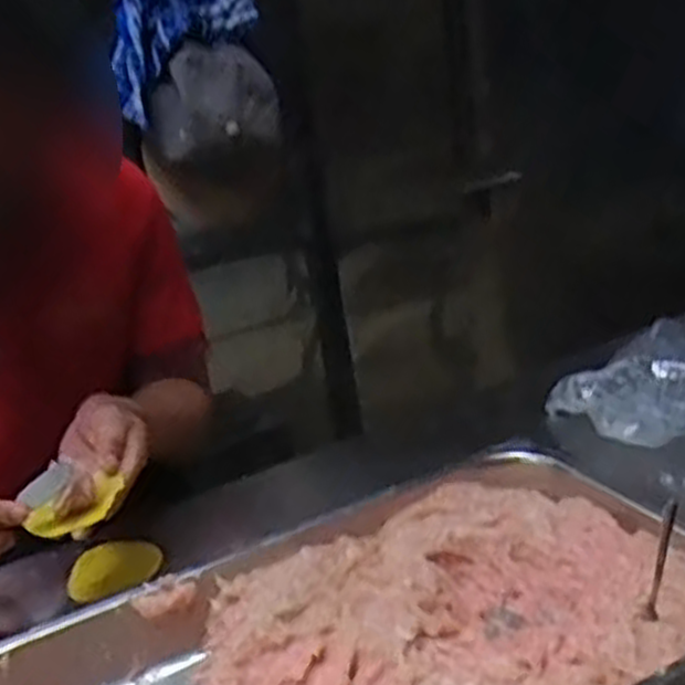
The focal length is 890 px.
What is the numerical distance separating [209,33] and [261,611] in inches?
32.83

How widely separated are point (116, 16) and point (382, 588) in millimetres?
882

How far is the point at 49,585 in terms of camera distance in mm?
917

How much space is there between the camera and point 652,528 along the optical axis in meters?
0.668

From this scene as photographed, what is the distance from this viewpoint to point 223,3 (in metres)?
1.239

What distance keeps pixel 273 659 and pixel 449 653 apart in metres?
0.125

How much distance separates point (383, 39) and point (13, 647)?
137.0cm

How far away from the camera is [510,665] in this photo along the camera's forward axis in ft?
1.823

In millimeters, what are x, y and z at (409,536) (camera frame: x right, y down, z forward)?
(59, 168, 745)

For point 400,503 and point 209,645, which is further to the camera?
point 400,503

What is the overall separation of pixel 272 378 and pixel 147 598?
1046mm

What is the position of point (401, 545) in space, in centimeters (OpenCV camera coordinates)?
(5.2, 17.4, 74.2)

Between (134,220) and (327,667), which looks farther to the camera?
(134,220)

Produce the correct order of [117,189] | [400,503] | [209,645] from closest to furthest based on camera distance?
[209,645] → [400,503] → [117,189]

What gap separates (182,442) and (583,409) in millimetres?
472

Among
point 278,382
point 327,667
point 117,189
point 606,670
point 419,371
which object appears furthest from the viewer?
point 419,371

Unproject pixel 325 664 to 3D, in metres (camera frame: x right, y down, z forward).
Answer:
(-0.011, 0.231, 0.619)

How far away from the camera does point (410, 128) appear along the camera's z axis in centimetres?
179.8

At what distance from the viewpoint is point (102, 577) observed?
83.0 centimetres

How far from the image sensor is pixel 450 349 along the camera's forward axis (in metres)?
1.845

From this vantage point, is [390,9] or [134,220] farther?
[390,9]

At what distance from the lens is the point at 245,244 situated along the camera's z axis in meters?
1.501

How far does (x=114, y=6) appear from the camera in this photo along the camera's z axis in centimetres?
125.0
